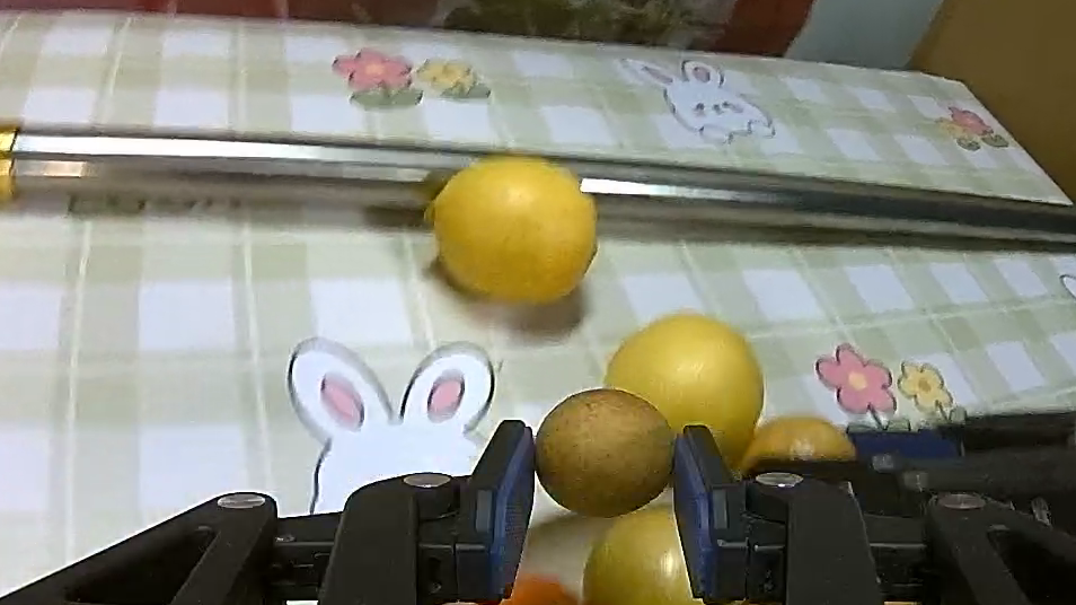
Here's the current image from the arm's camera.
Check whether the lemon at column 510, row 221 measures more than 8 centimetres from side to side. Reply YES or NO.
NO
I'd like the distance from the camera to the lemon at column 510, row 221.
roughly 29.9 centimetres
